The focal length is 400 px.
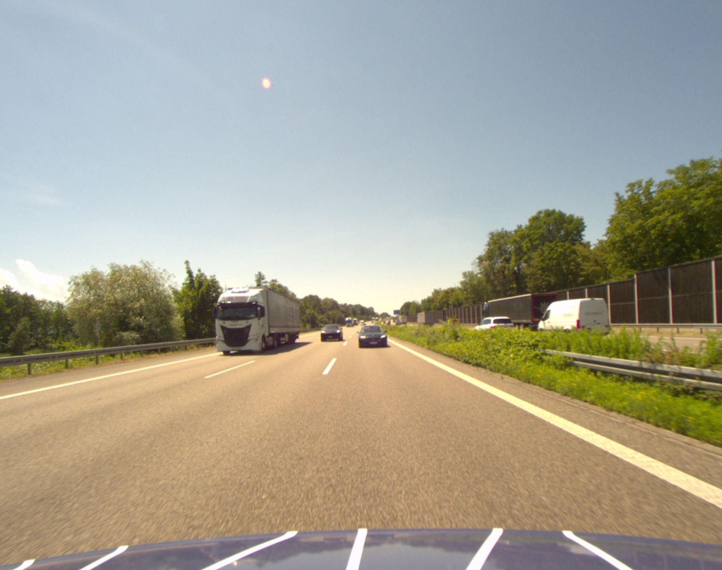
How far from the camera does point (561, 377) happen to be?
8748 millimetres

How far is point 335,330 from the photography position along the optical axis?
38.2m

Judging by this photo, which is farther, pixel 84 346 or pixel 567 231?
pixel 567 231

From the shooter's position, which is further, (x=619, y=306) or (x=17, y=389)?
(x=619, y=306)

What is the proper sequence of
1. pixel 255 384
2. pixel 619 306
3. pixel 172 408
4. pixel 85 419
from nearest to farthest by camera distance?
pixel 85 419 < pixel 172 408 < pixel 255 384 < pixel 619 306

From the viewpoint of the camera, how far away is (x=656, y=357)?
24.1ft

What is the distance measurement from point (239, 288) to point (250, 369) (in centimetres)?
1143

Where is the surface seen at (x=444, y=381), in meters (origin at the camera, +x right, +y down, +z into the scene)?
(2.26, 2.68, 10.70)

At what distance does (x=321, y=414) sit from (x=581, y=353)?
21.7 ft

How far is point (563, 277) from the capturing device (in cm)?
5190

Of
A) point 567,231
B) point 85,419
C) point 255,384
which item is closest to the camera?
point 85,419

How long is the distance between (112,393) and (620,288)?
141 feet

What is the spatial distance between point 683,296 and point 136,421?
3811 centimetres

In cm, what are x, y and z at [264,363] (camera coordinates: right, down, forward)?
(-434, 358, 1766)

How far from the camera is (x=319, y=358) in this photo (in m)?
19.4

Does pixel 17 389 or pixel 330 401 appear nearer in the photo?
pixel 330 401

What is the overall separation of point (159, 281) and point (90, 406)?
2384cm

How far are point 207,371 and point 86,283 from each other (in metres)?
18.2

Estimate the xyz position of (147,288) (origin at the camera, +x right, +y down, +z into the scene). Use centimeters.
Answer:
(-1573, 34, 2953)

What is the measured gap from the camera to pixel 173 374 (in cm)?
1433

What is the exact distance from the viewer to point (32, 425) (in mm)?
7079

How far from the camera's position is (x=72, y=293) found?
27.0 metres

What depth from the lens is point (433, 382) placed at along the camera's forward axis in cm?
1069
